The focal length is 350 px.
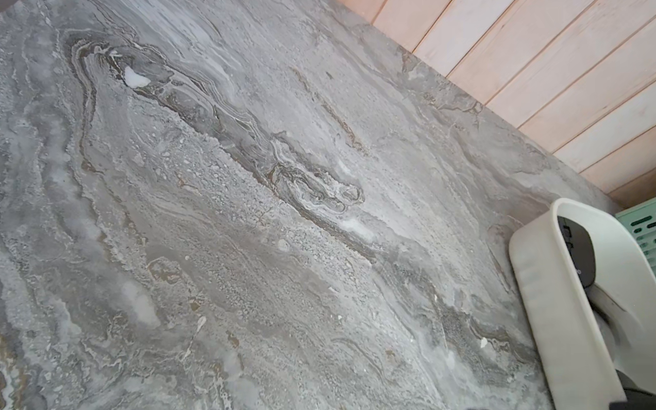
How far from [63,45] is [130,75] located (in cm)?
5.0

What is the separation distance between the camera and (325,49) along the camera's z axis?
1.389 feet

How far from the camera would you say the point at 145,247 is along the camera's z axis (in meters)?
0.218

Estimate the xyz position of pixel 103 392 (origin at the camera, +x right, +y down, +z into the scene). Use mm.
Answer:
(-123, 96, 172)

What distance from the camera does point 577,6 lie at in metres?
0.462

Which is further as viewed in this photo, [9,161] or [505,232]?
[505,232]

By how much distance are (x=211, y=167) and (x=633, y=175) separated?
664 mm

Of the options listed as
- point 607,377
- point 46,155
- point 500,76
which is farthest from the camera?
point 500,76

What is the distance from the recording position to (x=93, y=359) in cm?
17.7

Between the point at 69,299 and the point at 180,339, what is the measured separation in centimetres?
6.6

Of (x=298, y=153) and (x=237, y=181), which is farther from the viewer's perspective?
(x=298, y=153)

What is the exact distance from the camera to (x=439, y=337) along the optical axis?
0.306 m

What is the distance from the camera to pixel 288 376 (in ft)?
0.739

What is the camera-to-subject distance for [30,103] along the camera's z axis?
0.735ft

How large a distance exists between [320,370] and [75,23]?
1.045 ft

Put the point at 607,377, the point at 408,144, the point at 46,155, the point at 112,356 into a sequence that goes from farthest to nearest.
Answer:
the point at 408,144 → the point at 607,377 → the point at 46,155 → the point at 112,356

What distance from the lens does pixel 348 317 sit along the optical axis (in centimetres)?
27.0

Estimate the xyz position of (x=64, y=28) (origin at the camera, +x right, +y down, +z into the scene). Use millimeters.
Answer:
(-209, -130, 264)

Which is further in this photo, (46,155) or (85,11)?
(85,11)

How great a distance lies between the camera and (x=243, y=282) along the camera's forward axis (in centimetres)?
24.1

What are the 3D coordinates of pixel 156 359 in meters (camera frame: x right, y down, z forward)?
(-0.102, 0.086, 0.192)

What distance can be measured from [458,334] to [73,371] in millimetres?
295

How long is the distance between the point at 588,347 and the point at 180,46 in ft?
1.441
